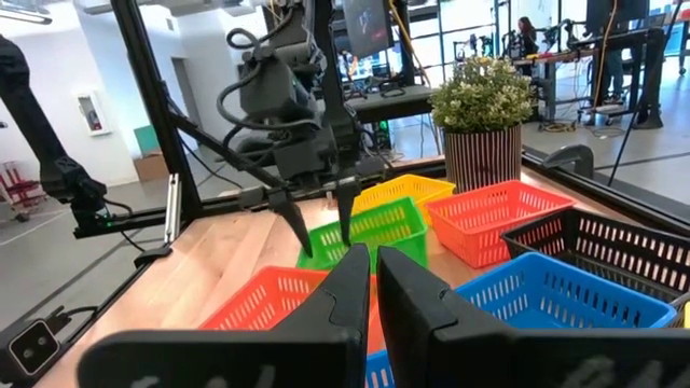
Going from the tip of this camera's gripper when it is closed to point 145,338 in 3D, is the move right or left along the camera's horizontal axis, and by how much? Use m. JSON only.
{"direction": "left", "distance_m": 0.031}

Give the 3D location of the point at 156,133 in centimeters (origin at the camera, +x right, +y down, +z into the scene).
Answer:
(-37.8, -12.8, 69.6)

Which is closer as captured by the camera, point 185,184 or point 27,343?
point 27,343

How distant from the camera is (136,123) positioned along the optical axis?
4.758 metres

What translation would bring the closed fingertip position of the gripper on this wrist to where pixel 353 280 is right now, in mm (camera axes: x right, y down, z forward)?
(-9, 0, -31)

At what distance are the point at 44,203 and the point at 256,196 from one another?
565.0 centimetres

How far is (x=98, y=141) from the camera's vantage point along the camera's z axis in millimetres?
4569

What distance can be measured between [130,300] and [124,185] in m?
5.245

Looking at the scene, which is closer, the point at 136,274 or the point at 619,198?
the point at 619,198

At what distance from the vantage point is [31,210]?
4.288 m

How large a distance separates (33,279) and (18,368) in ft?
9.991

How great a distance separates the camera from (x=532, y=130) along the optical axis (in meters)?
3.736

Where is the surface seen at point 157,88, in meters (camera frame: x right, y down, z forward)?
(-0.367, -0.211, 0.680)

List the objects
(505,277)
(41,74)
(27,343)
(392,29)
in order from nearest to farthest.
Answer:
(505,277)
(27,343)
(392,29)
(41,74)

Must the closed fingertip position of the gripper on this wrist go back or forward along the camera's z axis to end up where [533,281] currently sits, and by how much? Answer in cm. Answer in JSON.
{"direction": "forward", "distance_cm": 21.3}

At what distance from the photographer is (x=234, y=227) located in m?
0.679

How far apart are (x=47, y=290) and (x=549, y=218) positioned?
10.126 ft

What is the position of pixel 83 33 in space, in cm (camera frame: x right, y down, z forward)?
(-314.7, -195.9, 415.9)

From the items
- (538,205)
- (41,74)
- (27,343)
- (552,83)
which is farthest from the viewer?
(41,74)

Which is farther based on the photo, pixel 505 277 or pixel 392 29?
pixel 392 29

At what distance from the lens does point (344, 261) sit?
92mm

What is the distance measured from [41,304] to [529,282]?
2903 mm

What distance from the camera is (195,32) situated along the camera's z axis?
441.4 centimetres

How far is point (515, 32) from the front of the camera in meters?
3.844

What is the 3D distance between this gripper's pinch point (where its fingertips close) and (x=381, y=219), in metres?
0.363

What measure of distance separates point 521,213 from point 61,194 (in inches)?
34.88

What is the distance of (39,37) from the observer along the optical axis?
406.4cm
